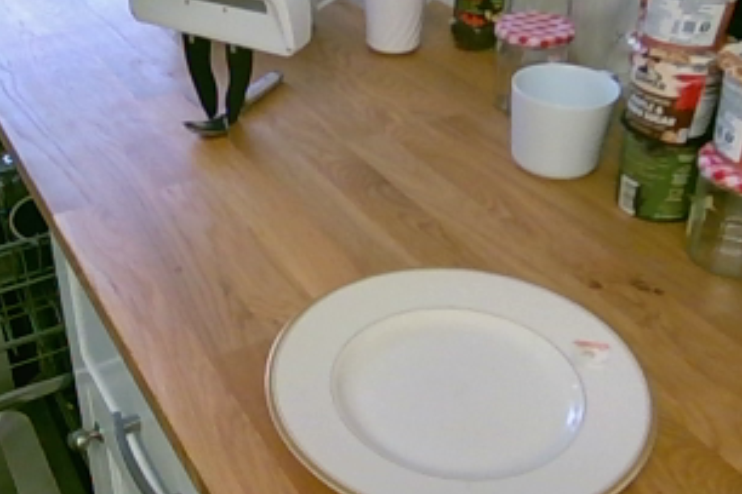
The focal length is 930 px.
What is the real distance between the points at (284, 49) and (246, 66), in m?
0.068
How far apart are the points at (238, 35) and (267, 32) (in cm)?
3.6
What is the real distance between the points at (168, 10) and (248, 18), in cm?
9.9
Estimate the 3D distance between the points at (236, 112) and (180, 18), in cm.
11.1
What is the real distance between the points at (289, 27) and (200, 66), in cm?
13.8
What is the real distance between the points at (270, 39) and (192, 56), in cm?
11.2
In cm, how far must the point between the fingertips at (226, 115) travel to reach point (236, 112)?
2.8
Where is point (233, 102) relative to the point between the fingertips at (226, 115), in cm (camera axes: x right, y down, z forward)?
1.0, -0.9, -3.0
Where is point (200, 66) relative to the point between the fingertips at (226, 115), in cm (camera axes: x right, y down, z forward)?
-2.5, -4.7, -3.1
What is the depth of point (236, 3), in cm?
89.4
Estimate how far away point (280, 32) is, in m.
0.880
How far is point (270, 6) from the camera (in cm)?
87.0
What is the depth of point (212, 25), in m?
0.921
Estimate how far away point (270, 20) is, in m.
0.880
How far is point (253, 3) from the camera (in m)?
0.884
